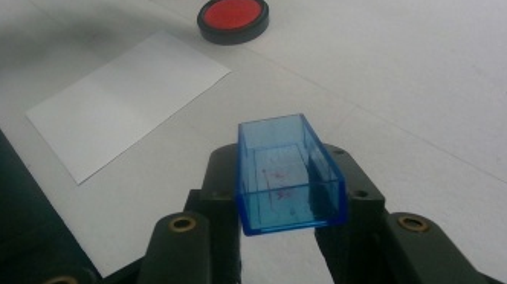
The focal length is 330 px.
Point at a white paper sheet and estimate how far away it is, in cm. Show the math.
Pixel: (95, 118)
Opposite edges: (51, 149), (189, 47)
Span in the image = √((189 − 51)² + (149 − 47)²) = 172 px
Actual span ≈ 14.6 cm
Depth = focal length × actual span / span in the image = 330 × 14.6 / 172 = 28.0 cm
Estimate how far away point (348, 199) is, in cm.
7.3
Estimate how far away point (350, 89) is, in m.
0.254
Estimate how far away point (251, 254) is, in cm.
18.8
